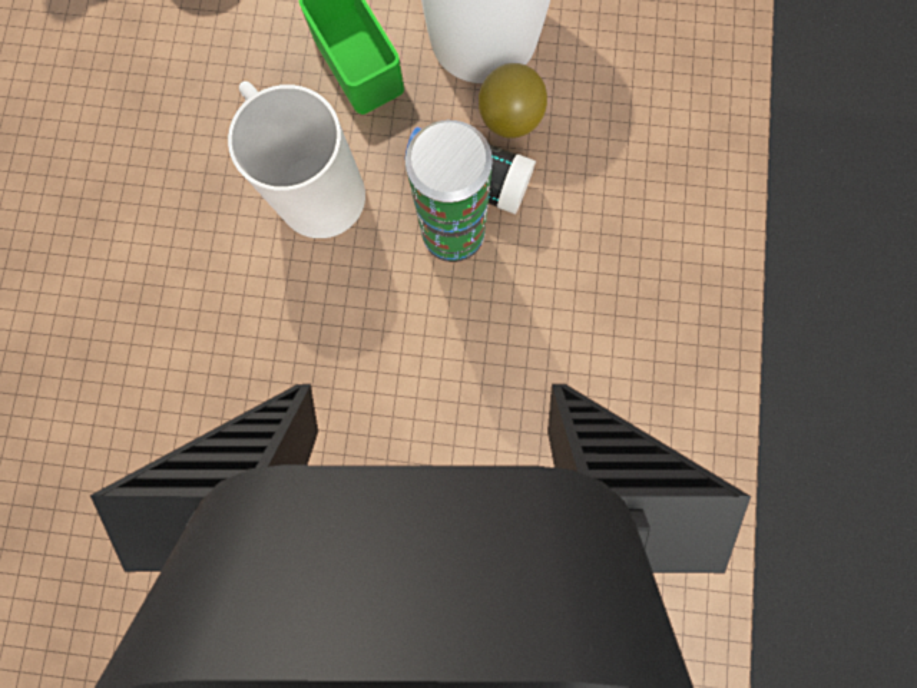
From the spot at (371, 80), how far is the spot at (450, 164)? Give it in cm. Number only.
16.9
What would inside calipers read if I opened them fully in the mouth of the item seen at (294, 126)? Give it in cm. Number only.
7.2
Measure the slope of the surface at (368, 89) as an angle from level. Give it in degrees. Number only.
90
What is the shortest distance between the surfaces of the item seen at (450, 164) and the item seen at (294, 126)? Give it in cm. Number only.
5.3
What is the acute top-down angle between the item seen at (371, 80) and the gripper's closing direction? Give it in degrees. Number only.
60
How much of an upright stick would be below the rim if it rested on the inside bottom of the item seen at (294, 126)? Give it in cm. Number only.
9.3
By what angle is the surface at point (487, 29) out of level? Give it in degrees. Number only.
88
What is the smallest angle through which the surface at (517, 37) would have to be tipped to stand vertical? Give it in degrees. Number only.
4
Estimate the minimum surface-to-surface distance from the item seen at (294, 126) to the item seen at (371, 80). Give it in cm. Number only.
4.3
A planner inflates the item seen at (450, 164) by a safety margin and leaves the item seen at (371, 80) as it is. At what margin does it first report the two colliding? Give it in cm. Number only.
10.7
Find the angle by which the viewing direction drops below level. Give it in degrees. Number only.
82
